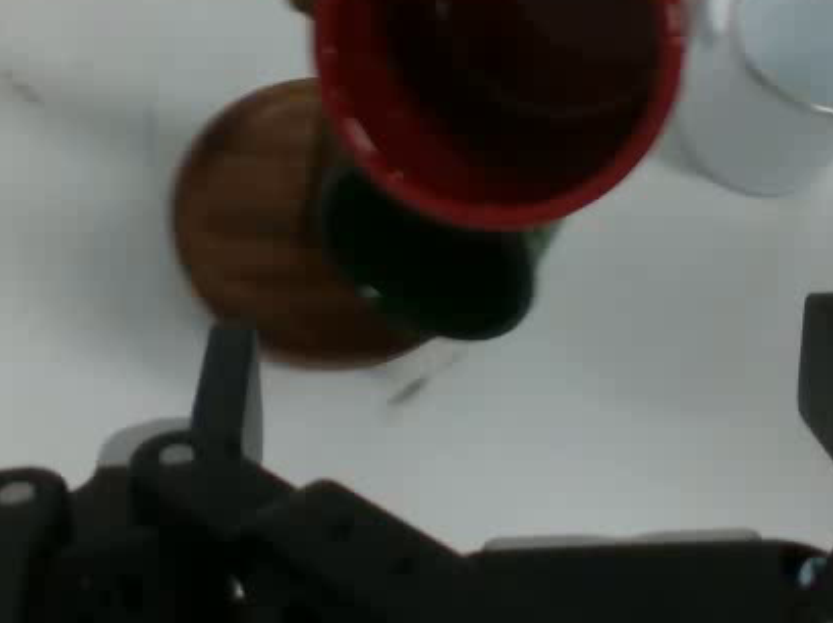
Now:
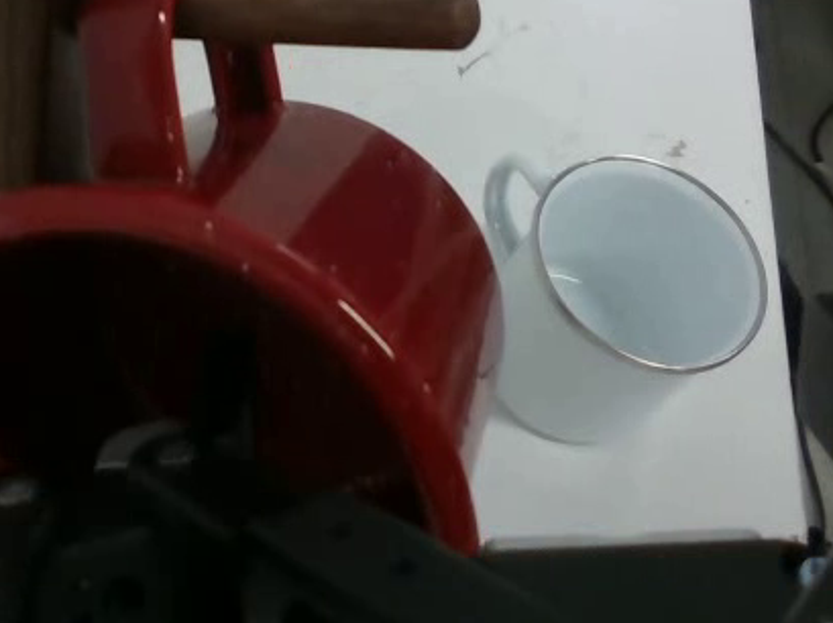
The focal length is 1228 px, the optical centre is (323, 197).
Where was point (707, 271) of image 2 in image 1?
out of view
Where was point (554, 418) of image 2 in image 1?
[745, 170]
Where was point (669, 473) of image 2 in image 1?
out of view
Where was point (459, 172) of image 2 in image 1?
out of view
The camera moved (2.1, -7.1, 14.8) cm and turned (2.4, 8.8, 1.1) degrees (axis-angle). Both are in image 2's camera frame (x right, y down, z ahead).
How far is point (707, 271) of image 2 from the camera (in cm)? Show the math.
Same point in image 1: out of view, so can't triangulate
Depth ~ 43.5 cm
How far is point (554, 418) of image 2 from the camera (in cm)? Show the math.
Same point in image 1: (745, 170)
Lens distortion: small
With the camera's turn undone = (745, 170) rotated by (-2.4, -8.8, -1.1) degrees = (543, 216)
Parallax in y = 216 - 418 = -202 px
Pixels from centre = 216 - 197 = 19 px
Depth = (focal length * move down - pixels from centre * move ahead) / parallax = (1228 * (-7.1) - 19 * 14.8) / (-202) = (-8718.8 - 281.2) / (-202) = -9000 / (-202) = 44.6 cm
